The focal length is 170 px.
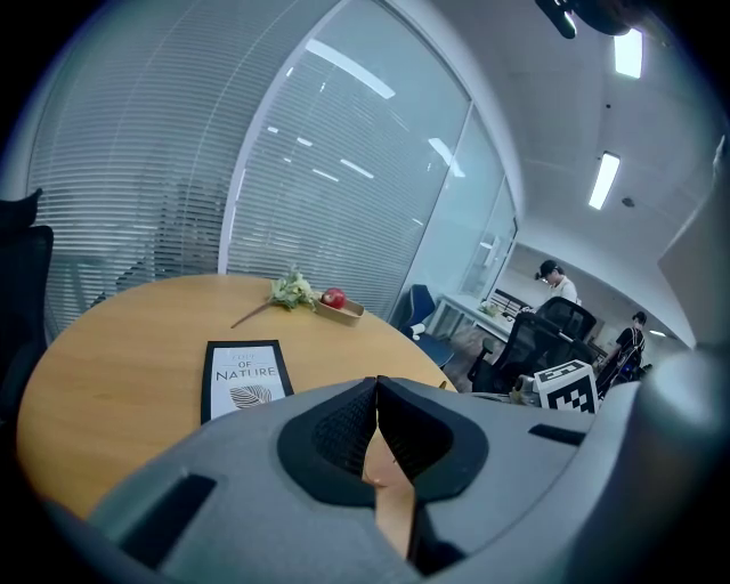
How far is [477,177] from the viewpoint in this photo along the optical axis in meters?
1.197

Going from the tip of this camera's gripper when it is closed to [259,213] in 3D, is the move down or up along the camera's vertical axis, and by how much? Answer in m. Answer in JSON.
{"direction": "up", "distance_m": 0.351}

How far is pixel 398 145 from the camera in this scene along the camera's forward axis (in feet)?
2.353

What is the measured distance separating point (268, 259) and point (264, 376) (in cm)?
53.6

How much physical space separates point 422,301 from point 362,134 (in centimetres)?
116.2

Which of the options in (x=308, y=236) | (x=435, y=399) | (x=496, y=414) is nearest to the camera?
(x=496, y=414)

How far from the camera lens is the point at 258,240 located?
1.954ft

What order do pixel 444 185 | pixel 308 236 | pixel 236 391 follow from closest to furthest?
pixel 236 391 < pixel 308 236 < pixel 444 185

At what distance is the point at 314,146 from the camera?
0.539 meters

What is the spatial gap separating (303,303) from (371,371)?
0.331m

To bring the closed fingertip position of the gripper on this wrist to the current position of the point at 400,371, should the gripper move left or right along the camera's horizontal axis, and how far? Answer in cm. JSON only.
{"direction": "right", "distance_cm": 7.8}

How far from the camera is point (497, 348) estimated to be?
2692 mm

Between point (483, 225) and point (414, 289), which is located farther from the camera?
point (483, 225)

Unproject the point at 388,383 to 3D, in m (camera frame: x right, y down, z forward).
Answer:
(0.011, 0.053, 0.093)

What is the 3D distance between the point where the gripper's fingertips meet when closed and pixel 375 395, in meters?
0.017

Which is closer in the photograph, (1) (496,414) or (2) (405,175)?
(1) (496,414)

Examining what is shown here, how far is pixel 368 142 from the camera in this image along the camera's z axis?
638 mm

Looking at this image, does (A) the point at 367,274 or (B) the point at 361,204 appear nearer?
(B) the point at 361,204

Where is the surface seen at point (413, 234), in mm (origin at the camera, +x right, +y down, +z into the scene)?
(291, -378, 1068)

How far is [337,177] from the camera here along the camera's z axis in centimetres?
65.3

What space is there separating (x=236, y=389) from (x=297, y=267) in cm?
59.9

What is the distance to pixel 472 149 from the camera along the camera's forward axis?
1017mm

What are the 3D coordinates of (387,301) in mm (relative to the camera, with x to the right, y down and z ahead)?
(134, 67, 1231)

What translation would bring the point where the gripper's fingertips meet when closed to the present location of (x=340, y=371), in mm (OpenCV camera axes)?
(-71, 124, 255)

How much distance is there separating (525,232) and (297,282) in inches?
172.25

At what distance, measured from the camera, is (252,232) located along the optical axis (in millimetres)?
571

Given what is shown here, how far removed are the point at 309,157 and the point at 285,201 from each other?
19.8cm
